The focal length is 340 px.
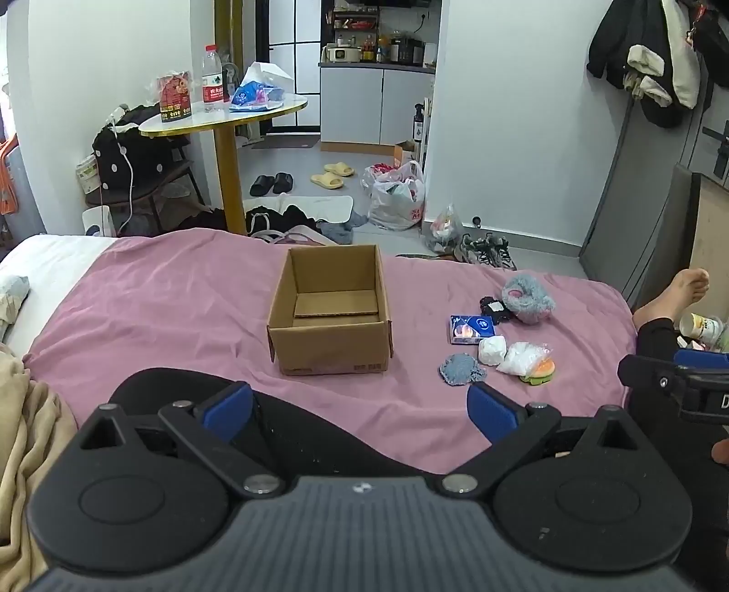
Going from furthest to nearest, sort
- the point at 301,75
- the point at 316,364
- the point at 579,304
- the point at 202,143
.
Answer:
the point at 301,75, the point at 202,143, the point at 579,304, the point at 316,364

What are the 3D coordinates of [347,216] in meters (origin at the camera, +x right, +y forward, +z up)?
(-0.064, 1.688, 0.449)

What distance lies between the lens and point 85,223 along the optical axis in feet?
3.318

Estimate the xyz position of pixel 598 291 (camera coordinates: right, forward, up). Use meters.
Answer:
(0.533, 0.623, 0.032)

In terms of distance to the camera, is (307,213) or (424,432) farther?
(307,213)

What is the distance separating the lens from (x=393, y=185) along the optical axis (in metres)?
1.494

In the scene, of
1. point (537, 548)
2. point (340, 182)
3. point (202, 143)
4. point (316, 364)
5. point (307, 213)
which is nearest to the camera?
point (537, 548)

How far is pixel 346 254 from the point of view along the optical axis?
556 millimetres

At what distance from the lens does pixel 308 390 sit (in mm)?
423

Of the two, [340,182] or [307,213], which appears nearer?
[307,213]

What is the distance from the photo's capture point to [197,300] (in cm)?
56.9

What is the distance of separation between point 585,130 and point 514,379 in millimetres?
1365

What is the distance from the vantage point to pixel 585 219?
4.661ft

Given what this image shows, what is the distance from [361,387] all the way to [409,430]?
9.3 centimetres

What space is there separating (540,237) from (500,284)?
1148 millimetres

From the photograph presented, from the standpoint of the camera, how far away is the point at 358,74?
2070mm

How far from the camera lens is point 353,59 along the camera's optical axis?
2.030m

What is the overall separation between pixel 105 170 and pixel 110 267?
0.770 meters

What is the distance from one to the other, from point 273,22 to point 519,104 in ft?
7.871

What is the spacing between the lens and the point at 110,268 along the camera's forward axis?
630 millimetres

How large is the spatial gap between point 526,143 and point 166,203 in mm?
1719

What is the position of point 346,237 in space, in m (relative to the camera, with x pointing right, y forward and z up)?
(-0.066, 1.544, 0.312)

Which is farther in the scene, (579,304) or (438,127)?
(438,127)
